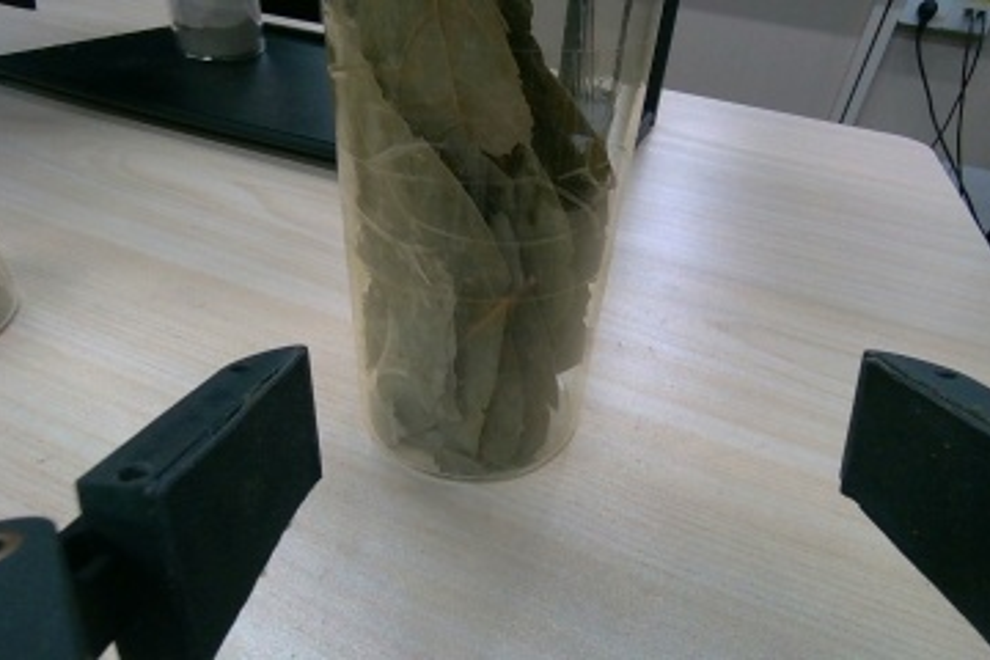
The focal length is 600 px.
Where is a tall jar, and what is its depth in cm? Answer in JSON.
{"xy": [477, 235], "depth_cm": 12.1}
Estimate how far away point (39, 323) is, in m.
0.195
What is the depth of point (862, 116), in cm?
147.1
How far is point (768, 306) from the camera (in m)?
0.244
